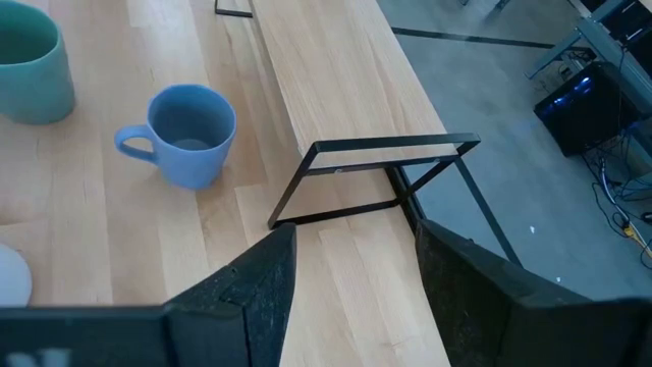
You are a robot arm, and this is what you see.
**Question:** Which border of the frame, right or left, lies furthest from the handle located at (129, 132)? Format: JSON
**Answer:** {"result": "right"}

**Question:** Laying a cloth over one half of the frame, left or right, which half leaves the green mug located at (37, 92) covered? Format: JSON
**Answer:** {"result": "left"}

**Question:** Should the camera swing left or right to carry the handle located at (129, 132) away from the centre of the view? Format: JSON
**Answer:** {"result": "right"}

